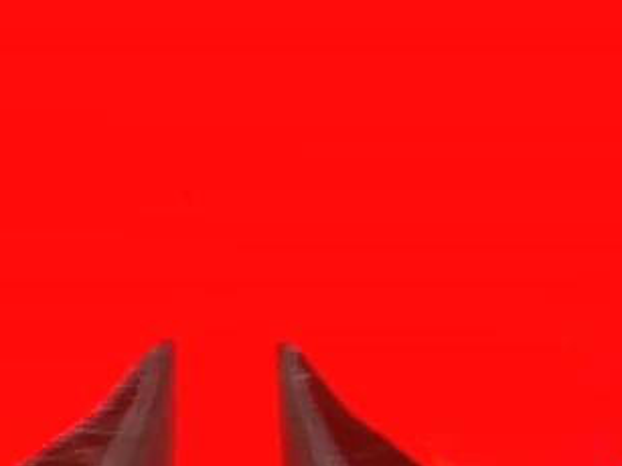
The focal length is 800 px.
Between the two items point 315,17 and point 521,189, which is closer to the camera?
point 315,17

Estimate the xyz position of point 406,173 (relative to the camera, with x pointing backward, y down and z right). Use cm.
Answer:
(-20.1, -1.5, 2.3)

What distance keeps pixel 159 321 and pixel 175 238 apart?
0.024 m

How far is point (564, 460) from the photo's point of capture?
23.5 centimetres

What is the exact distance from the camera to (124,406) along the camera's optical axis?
110 millimetres

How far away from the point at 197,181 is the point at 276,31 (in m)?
0.040

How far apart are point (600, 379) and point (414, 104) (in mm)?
97

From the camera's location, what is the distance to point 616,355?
8.90 inches

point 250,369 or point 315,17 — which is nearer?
point 315,17

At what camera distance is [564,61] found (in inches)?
7.72

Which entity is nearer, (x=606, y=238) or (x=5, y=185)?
(x=5, y=185)

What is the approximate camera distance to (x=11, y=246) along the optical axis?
195 millimetres

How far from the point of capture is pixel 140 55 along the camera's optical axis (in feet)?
0.596

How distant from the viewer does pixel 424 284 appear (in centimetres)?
21.1

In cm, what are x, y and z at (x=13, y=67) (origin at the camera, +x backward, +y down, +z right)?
(-18.0, -3.9, -6.9)

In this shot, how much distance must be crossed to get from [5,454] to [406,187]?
0.133 metres

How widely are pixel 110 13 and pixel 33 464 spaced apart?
0.118 meters

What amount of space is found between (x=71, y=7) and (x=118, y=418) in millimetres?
108

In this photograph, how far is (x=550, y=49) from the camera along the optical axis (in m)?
0.195

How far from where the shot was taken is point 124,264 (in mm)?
200

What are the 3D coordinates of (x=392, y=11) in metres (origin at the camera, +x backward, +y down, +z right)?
(-0.188, -0.051, 0.018)
